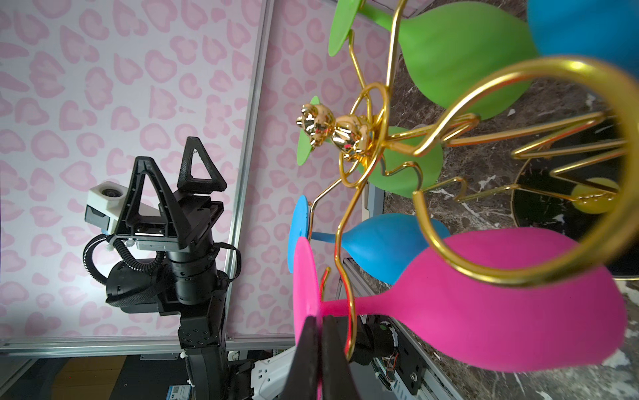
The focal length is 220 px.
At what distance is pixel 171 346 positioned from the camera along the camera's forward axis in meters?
0.68

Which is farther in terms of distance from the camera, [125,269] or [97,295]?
[97,295]

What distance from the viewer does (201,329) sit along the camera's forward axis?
0.33 metres

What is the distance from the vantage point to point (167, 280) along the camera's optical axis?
310 millimetres

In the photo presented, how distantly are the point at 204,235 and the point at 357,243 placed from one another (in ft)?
0.64

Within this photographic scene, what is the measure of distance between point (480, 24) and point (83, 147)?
823 mm

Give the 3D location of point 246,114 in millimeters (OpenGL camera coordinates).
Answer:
(-198, 228, -624)

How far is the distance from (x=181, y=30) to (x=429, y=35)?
648 mm

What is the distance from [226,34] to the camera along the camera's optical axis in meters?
0.60

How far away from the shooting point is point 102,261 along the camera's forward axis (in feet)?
2.05

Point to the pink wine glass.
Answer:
[502,311]

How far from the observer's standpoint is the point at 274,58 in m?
0.64

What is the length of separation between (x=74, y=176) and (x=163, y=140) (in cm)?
23.0

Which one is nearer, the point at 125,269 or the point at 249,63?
the point at 125,269

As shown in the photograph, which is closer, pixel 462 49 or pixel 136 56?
pixel 462 49

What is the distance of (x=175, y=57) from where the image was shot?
22.76 inches

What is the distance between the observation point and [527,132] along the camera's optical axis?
13.8 centimetres

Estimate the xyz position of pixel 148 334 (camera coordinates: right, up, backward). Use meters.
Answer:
(-0.524, -0.386, -0.691)
